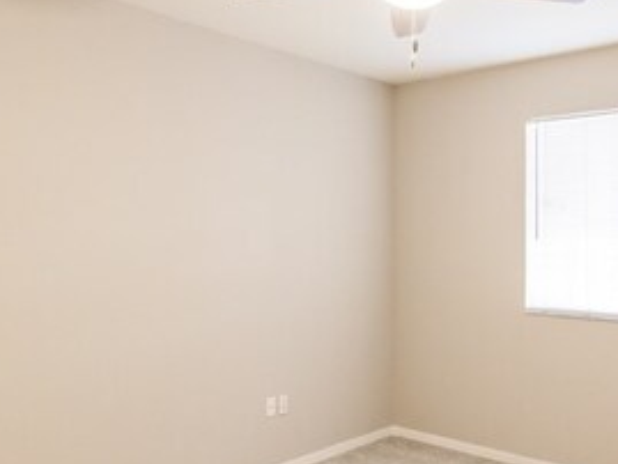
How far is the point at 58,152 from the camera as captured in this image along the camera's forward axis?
3192mm

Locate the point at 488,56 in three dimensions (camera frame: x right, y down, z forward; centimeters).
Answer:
(109, -106, 407)

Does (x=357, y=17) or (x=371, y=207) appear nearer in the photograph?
(x=357, y=17)

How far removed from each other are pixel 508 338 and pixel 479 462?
0.80 metres

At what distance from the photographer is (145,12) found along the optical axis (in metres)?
3.50

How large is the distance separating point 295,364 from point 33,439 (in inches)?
62.5

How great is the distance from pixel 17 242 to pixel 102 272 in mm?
415

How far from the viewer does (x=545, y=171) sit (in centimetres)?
416

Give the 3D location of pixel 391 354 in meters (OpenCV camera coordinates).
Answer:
(0.61, 0.89, 4.91)

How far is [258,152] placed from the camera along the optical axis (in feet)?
13.2

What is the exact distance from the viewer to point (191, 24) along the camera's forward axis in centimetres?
368

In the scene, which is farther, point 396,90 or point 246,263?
point 396,90

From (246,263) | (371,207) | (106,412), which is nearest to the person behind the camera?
(106,412)

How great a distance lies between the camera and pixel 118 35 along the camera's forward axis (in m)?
3.39

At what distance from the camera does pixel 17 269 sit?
10.1ft

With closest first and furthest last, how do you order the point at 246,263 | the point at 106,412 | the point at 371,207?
the point at 106,412, the point at 246,263, the point at 371,207

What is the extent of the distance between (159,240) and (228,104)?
860 millimetres

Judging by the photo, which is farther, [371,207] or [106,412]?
[371,207]

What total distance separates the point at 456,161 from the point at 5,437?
10.0 ft

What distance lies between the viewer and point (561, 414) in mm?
3974

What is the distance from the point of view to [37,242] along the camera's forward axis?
10.3 feet

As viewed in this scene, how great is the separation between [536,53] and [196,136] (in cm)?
204

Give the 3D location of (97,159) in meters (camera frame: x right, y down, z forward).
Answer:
(-0.98, -0.34, 3.33)
